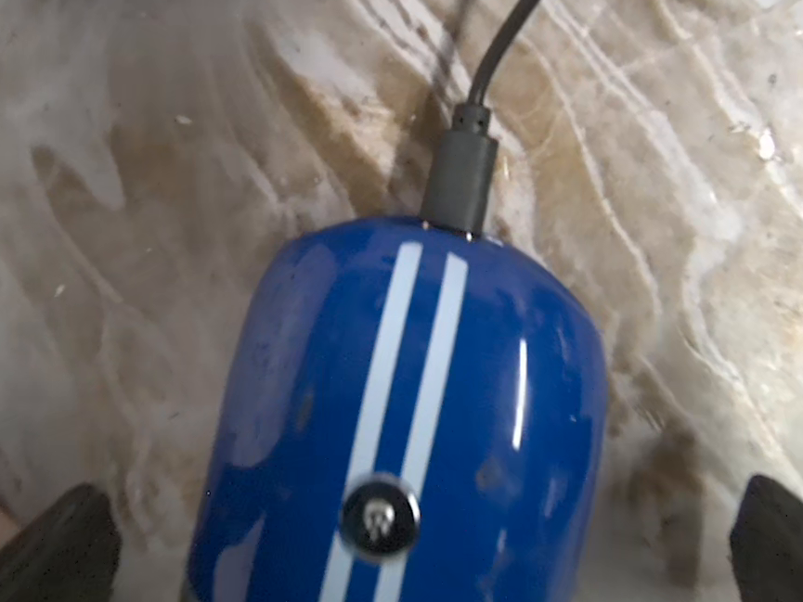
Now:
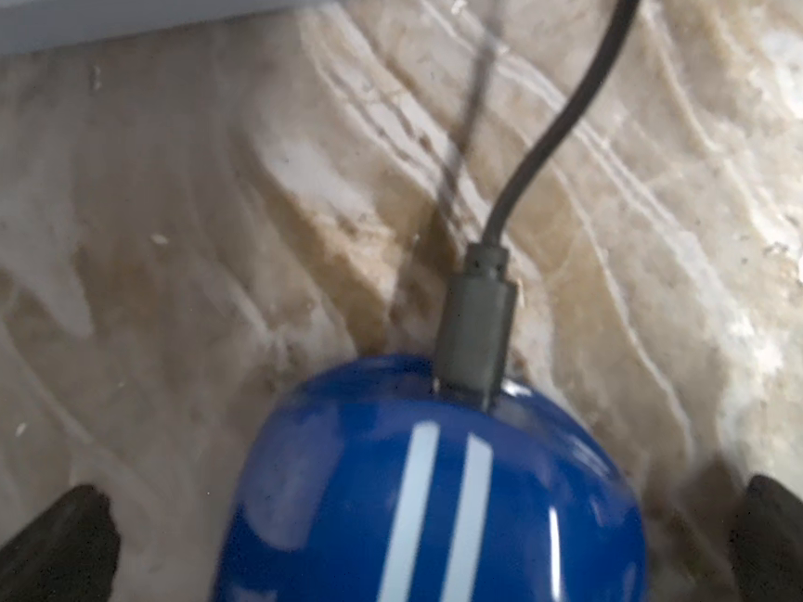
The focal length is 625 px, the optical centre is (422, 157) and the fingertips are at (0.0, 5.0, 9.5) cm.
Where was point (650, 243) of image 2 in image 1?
[624, 122]
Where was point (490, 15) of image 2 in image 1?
out of view
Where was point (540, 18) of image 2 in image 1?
out of view
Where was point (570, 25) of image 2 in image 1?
out of view
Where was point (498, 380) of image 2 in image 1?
[480, 223]
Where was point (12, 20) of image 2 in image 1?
out of view
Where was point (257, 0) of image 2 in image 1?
out of view
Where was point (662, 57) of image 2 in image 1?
out of view
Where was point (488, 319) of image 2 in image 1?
[471, 167]
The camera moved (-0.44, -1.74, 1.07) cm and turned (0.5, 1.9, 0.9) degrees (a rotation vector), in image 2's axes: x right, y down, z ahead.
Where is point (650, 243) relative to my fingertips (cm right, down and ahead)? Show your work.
Same point in image 1: (624, 122)
Lens distortion: small
Corrected for the turn = (624, 122) rotated by (-0.5, -1.9, -0.9) degrees = (601, 125)
Disparity in y = 125 - 243 = -118 px
Pixels from centre = 125 - 157 = -32 px
Depth = (focal length × move down - pixels from centre × move ahead) / disparity = (625 × (-1.74) - (-32) × 1.07) / (-118) = (-1087.5 - (-34.24)) / (-118) = -1053.26 / (-118) = 8.9 cm
Right of the camera = (x - centre x) × depth / focal length = (650 - 422) × 8.9 / 625 = 3.2 cm
Down from the camera = (y - centre y) × depth / focal length = (243 - 157) × 8.9 / 625 = 1.2 cm
From the fingertips = (right, down, depth) - fingertips = (3.2, 1.2, 8.9) - (0.0, 5.0, 9.5) = (3.2, -3.8, -0.6) cm
Between the fingers? no
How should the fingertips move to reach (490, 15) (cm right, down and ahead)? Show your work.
Same point in image 1: out of view, so can't triangulate
Depth ≈ 9.9 cm
Right of the camera = (x - centre x) × depth / focal length = (490 - 422) × 9.9 / 625 = 1.1 cm
Down from the camera = (y - centre y) × depth / focal length = (15 - 157) × 9.9 / 625 = -2.2 cm
From the fingertips = (right, down, depth) - fingertips = (1.1, -2.2, 9.9) - (0.0, 5.0, 9.5) = (1.1, -7.2, 0.4) cm
Between the fingers? no
